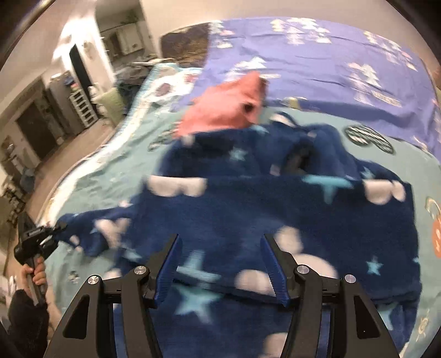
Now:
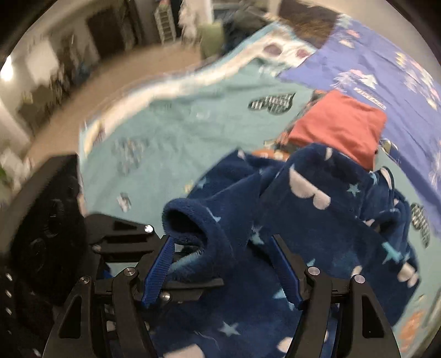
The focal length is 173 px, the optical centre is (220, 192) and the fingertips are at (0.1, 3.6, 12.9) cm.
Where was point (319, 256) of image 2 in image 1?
[214, 244]
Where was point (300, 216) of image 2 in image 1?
[172, 213]
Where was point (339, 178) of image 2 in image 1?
[218, 155]
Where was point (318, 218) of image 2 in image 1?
[197, 204]
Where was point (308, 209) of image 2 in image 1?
[180, 202]
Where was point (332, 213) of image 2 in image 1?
[215, 191]
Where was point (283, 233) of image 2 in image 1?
[157, 239]
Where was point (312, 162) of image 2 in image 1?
[173, 158]
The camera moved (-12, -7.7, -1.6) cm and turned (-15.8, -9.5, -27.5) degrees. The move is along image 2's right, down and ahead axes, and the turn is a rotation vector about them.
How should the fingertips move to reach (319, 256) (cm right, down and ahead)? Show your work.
Same point in image 1: (214, 244)
Lens distortion: too large to triangulate
Depth by eye: about 17.8 cm
Right of the camera: about 12.4 cm
Down from the camera: about 7.9 cm
Offset = (right, down, depth) - fingertips = (12.4, 7.9, 17.8) - (0.1, 3.6, 12.9) = (12.3, 4.3, 4.9) cm
Between the fingers? no
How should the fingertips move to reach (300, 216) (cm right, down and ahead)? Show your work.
Same point in image 1: (172, 213)
Lens distortion: too large to triangulate
Depth by eye: about 20.4 cm
Right of the camera: about 10.4 cm
Down from the camera: about 3.1 cm
Offset = (right, down, depth) - fingertips = (10.4, 3.1, 20.4) - (0.1, 3.6, 12.9) = (10.3, -0.5, 7.5) cm
Between the fingers? no
